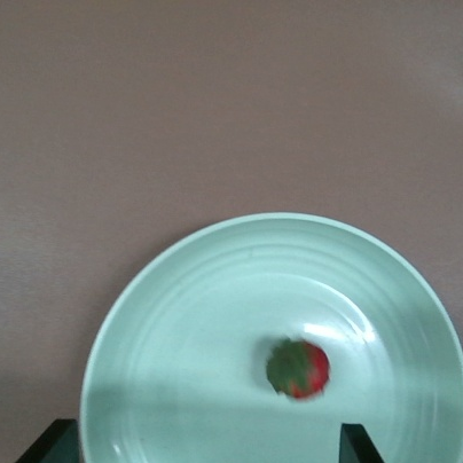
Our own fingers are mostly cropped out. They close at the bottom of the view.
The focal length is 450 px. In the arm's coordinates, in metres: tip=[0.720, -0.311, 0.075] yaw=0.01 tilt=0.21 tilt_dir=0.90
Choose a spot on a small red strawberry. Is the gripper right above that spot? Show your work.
Small red strawberry: at (298, 367)
Going straight down, the gripper lands at: (200, 406)
Gap right in the image ≈ 0.049 m
Gap up in the image ≈ 0.022 m
Image right, in the arm's axes = (cos(yaw), sin(yaw)) = (cos(0.01), sin(0.01)) = (1.000, 0.010)
Image up, in the arm's axes = (-sin(yaw), cos(yaw)) = (-0.010, 1.000)
Move = gap right × image right + gap up × image up = 0.049 × (1.000, 0.010) + 0.022 × (-0.010, 1.000) = (0.049, 0.022) m
Goal = tip + move = (0.720, -0.311) + (0.049, 0.022) = (0.769, -0.289) m
Length of the move = √(0.049² + 0.022²) = 0.054 m
Lined up (within 0.02 m)? 0.054 ≥ 0.02, so no
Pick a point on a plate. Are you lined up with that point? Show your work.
Plate: at (204, 458)
Going straight down, the gripper lands at: (200, 406)
Gap right in the image ≈ 0.002 m
Gap up in the image ≈ -0.027 m
Image right, in the arm's axes = (cos(yaw), sin(yaw)) = (cos(0.01), sin(0.01)) = (1.000, 0.010)
Image up, in the arm's axes = (-sin(yaw), cos(yaw)) = (-0.010, 1.000)
Move = gap right × image right + gap up × image up = 0.002 × (1.000, 0.010) + (-0.027) × (-0.010, 1.000) = (0.002, -0.027) m
Goal = tip + move = (0.720, -0.311) + (0.002, -0.027) = (0.722, -0.338) m
Length of the move = √(0.002² + (-0.027)²) = 0.027 m
Lined up (within 0.02 m)? 0.027 ≥ 0.02, so no
